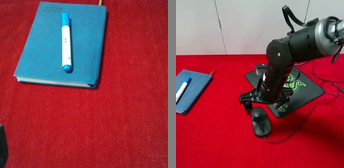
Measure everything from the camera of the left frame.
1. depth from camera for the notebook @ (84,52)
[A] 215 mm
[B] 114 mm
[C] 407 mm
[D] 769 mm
[C]
